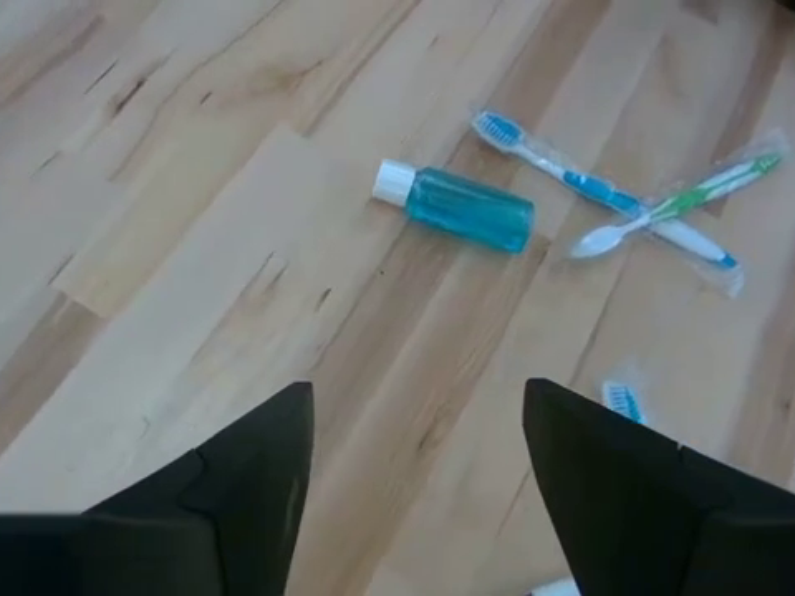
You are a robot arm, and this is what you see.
Q: Based on this photo, does the end effector appear left of the blue translucent bottle near x=448, y=201?
a: Yes
b: No
A: a
Q: Measured from the camera's view, what's the offset of the blue translucent bottle near x=448, y=201 from the white cap near x=396, y=174 in left/right, up/down and forward/back?
a: 2.8 cm to the left / 1.5 cm down / 0.0 cm back
b: 2.8 cm to the right / 1.5 cm down / 0.0 cm back
A: b
